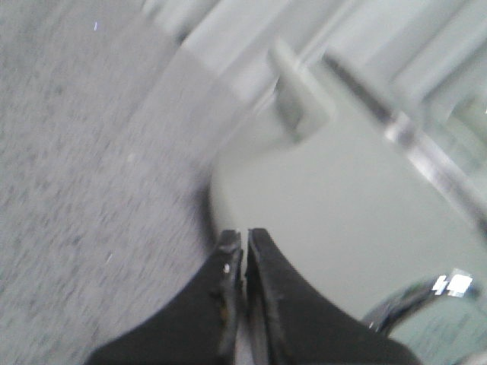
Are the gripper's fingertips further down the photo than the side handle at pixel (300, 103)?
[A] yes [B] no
A
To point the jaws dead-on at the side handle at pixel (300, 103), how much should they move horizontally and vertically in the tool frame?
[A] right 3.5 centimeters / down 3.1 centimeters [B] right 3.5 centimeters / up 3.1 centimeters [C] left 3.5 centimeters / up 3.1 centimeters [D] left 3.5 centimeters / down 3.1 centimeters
B
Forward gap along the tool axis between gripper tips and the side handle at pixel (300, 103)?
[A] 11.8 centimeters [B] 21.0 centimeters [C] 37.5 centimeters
A
